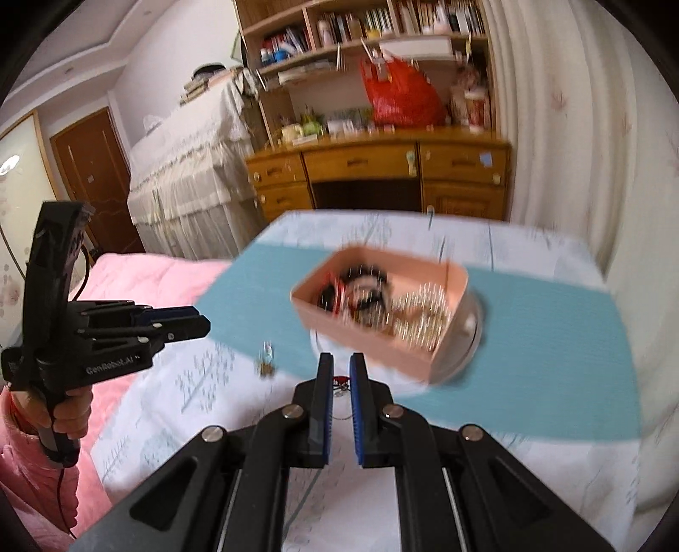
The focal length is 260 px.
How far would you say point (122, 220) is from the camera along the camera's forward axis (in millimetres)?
2254

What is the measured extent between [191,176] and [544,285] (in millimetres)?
1592

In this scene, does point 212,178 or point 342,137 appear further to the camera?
point 212,178

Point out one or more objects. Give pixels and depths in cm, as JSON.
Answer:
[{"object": "brooch", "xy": [265, 361], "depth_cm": 28.8}]

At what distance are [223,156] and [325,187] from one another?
58.0 cm

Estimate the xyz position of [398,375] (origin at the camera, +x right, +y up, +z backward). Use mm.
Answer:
(57, -82, -244)

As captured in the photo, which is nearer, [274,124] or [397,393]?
[397,393]

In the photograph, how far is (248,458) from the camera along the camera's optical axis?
5.4 cm

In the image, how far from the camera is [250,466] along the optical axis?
5.1 centimetres

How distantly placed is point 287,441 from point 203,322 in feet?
0.52

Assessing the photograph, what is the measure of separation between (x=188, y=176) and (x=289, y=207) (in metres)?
0.67

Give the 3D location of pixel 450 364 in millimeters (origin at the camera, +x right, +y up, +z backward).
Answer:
(110, -73, -238)

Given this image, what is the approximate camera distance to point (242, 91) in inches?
39.75

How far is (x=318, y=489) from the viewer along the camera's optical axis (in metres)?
0.17

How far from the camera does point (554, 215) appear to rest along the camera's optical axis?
0.47 metres

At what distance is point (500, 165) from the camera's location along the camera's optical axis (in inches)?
28.32

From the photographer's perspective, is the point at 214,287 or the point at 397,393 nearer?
the point at 397,393

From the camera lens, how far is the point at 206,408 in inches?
9.82
